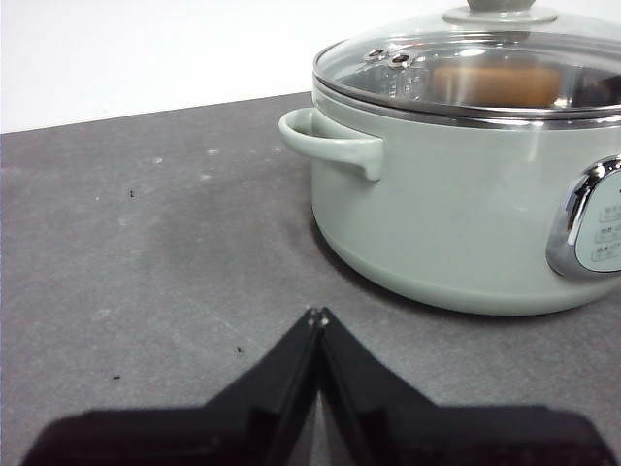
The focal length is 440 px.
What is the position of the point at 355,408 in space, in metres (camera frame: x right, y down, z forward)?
(0.007, 0.031, 0.078)

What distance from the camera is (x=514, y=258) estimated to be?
0.777 feet

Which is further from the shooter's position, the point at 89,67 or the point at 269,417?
the point at 89,67

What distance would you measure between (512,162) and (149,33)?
0.599 m

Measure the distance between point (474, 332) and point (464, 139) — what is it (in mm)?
128

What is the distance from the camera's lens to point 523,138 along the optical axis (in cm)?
20.4

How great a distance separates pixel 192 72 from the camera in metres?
0.688

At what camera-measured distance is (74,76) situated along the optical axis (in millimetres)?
637

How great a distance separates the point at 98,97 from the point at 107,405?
554mm

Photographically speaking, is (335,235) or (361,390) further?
(335,235)

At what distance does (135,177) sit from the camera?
488mm

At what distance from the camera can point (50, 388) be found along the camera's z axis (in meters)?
0.256

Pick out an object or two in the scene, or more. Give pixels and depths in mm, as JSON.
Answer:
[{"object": "pot", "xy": [467, 223], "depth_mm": 233}]

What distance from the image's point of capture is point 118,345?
0.281 metres

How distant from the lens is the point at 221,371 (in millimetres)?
261

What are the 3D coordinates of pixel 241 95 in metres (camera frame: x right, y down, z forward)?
(-0.126, -0.227, 0.726)

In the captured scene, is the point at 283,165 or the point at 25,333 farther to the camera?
the point at 283,165

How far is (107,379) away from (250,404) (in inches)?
8.61
